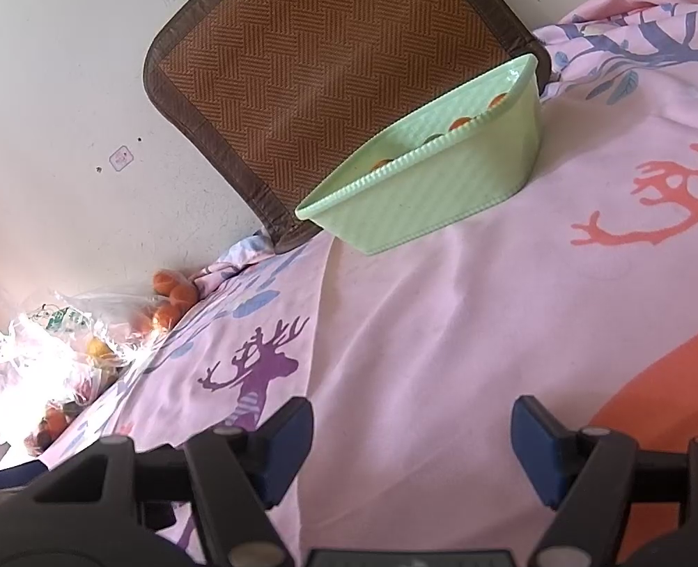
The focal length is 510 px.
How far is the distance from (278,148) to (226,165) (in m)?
0.071

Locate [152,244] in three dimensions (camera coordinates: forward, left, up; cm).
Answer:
(67.6, 26.9, 5.2)

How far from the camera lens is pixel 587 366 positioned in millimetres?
157

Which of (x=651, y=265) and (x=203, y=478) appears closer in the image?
(x=203, y=478)

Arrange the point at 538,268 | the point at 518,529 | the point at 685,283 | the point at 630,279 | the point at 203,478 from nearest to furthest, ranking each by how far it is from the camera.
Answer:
the point at 203,478, the point at 518,529, the point at 685,283, the point at 630,279, the point at 538,268

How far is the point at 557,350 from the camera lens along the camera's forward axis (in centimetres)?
17.2

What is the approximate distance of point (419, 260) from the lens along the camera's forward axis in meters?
0.295

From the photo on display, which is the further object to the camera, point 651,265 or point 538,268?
point 538,268

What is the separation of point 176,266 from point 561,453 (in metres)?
0.659

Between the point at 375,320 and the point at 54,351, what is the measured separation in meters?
0.516

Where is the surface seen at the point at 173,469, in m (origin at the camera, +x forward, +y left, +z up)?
(0.091, 0.034, -0.035)

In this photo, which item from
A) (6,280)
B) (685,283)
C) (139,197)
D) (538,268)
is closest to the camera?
(685,283)

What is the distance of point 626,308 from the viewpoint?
16.3 centimetres

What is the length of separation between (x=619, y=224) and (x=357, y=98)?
417 millimetres

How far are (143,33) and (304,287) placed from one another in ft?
1.363

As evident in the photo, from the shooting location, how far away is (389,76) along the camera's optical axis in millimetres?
545

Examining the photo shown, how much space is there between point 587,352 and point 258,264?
0.488 metres

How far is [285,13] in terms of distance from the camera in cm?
52.6

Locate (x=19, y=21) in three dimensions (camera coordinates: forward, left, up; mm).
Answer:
(543, 465, 354)

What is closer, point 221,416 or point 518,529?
point 518,529

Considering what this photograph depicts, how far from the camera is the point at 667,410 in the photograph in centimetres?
12.3

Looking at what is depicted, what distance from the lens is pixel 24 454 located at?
1.865ft

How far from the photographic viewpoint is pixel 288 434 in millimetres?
119
